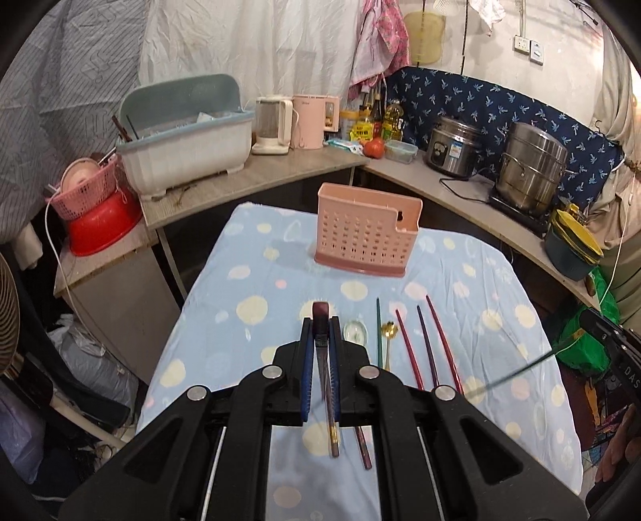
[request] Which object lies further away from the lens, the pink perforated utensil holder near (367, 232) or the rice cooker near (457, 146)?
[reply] rice cooker
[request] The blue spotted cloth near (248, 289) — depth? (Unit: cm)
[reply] 41.9
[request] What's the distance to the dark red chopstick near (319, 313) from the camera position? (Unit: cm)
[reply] 12.4
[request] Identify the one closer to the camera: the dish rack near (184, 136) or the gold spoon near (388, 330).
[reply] gold spoon
